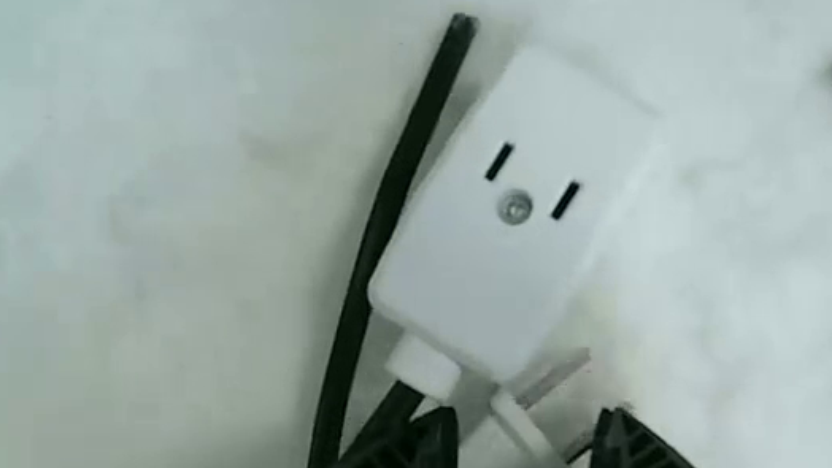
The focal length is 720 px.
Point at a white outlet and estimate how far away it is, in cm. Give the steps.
Location: (488, 256)
Edges: (434, 166), (593, 259)
Size in pixels = sqrt((593 - 434)**2 + (259 - 166)**2) = 184 px
Physical size ~ 3.1 cm
Distance = focal length * physical size / size in pixels = 720 * 3.1 / 184 = 12.1 cm
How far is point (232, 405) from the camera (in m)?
0.15
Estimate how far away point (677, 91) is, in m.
0.14
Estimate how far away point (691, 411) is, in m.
0.14
